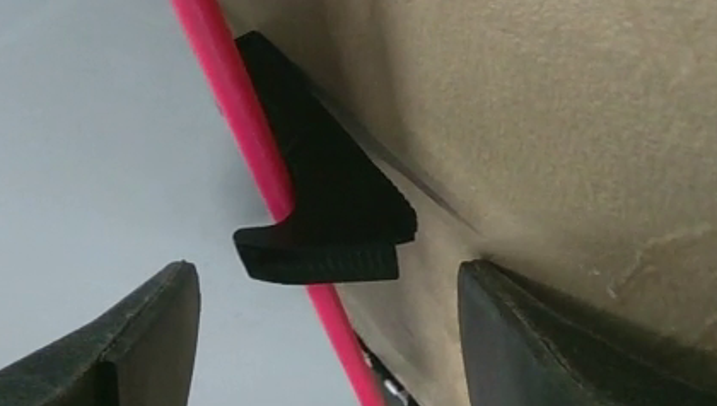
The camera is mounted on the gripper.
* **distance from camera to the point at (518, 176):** 0.115 m
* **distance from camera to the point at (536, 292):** 0.134 m
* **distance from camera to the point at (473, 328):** 0.131 m
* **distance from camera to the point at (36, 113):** 0.136 m
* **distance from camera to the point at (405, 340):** 0.247 m
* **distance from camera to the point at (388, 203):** 0.144 m
